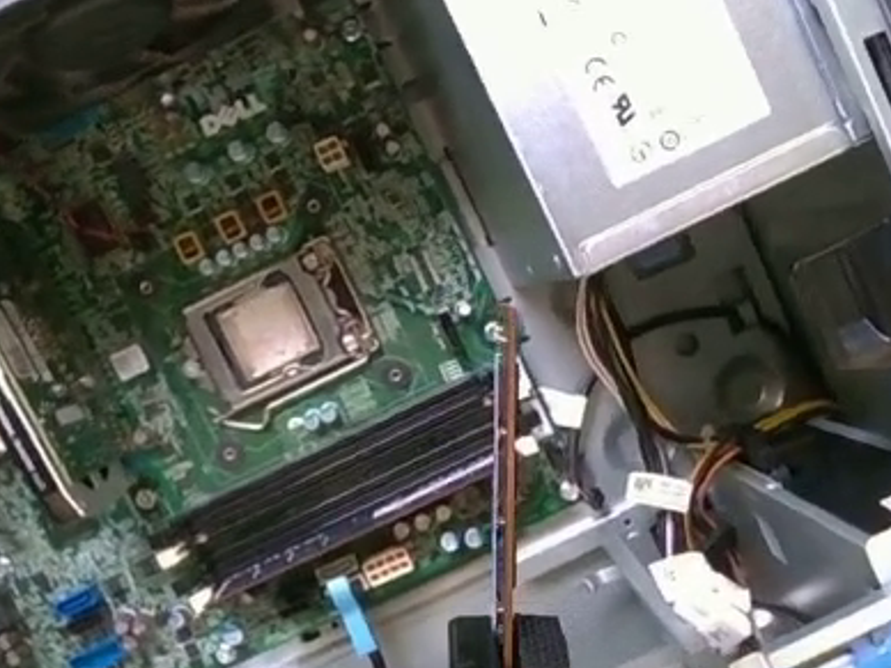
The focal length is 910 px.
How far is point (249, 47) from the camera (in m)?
0.359
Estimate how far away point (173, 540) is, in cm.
35.5
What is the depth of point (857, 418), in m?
0.343
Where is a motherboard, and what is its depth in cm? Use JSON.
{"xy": [177, 345], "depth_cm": 36.7}
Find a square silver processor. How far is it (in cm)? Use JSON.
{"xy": [288, 329], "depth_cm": 36.3}
